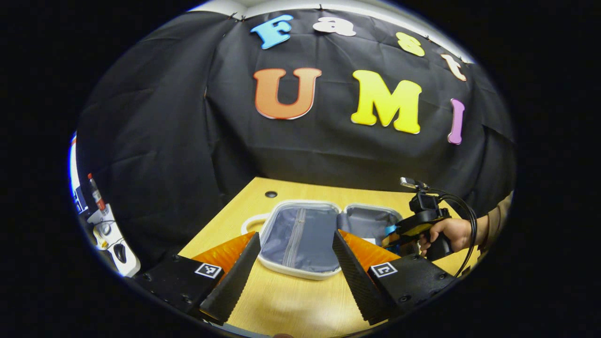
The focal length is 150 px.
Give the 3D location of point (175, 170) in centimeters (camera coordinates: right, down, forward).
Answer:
(-59.6, -0.7, 54.5)

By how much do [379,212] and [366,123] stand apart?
0.41 m

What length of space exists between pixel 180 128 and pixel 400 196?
1129 millimetres

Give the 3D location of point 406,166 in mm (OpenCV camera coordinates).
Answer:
(521, -27, 594)

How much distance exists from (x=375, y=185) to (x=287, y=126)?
0.53 m

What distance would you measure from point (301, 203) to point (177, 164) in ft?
2.04

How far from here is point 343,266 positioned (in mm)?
98

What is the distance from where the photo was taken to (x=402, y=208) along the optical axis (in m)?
0.51

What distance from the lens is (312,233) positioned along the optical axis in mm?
364

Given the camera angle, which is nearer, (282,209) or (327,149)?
(282,209)

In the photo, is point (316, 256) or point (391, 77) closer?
point (316, 256)

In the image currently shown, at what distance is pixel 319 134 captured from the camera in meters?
0.62

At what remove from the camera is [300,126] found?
626mm

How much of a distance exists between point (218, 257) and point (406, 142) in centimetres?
76.0

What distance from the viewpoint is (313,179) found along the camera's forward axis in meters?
0.70

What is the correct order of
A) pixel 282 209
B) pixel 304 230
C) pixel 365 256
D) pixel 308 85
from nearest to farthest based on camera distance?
pixel 365 256, pixel 304 230, pixel 282 209, pixel 308 85

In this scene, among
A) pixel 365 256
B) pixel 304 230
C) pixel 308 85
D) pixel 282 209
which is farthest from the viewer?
pixel 308 85

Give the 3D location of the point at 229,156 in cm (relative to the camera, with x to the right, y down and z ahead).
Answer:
(-36.8, -9.2, 73.2)

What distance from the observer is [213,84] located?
575 mm

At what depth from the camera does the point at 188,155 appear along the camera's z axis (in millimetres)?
601

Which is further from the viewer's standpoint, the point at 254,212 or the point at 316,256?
the point at 254,212

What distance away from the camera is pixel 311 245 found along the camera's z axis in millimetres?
320

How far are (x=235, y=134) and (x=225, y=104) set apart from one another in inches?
7.67
